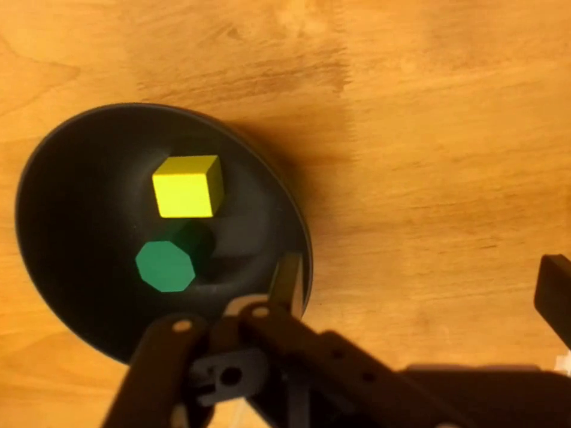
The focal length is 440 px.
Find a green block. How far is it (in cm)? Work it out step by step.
Position in the image: (165, 267)
Edge pixels: (149, 283), (203, 224)
Apparent span = sqrt((203 - 149)**2 + (283 - 224)**2) = 80 px
Real span ~ 5.2 cm
Distance = focal length * real span / apparent span = 440 * 5.2 / 80 = 28.6 cm
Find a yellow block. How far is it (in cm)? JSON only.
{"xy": [185, 194], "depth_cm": 26.9}
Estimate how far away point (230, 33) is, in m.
0.266
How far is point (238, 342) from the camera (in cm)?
11.1
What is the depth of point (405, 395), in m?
0.077
